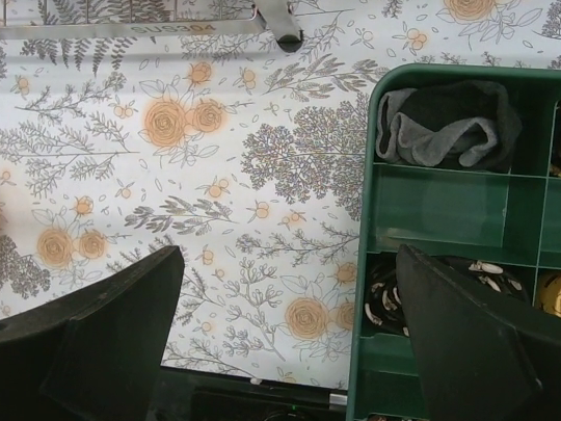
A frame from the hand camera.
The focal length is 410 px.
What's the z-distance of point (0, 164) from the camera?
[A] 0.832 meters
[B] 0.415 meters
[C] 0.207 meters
B
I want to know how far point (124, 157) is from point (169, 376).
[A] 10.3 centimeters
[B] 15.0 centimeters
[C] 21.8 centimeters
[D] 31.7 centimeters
C
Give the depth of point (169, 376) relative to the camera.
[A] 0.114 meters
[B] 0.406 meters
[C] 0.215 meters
B
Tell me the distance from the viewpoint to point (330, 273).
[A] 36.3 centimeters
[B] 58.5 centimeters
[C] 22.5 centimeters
A
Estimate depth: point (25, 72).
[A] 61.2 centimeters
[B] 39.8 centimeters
B
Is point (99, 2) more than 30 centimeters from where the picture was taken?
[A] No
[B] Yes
B
